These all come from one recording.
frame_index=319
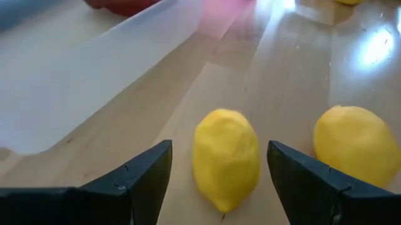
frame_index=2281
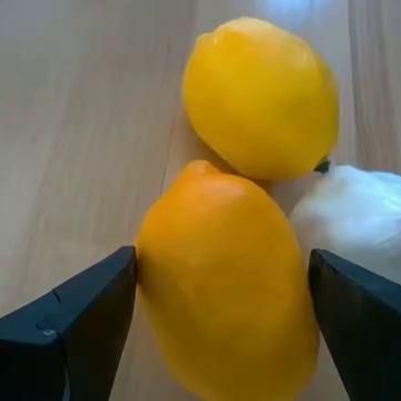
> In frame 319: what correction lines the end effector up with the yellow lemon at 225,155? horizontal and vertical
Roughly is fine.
right by 0.00 m and down by 0.01 m
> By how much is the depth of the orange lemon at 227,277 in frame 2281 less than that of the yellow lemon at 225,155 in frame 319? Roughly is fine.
0.03 m
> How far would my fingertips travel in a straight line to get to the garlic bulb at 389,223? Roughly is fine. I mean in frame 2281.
~0.06 m
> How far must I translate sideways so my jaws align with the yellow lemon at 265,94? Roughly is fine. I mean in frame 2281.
right by 0.02 m
